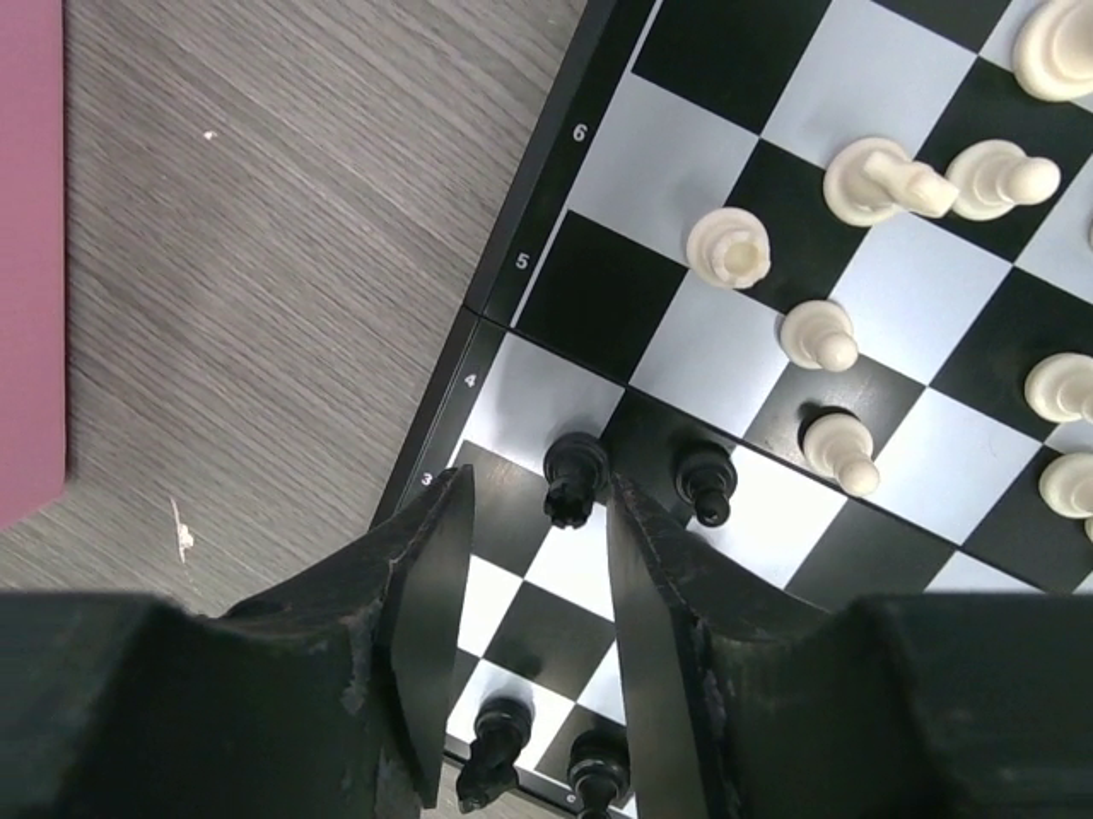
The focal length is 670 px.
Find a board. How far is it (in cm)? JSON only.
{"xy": [689, 110], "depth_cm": 14.4}
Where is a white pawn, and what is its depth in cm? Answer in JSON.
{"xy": [817, 331], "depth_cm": 14.4}
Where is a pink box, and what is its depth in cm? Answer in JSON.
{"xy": [31, 34], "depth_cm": 16.1}
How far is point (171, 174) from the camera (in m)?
0.180
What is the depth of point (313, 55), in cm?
16.5
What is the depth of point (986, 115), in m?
0.137
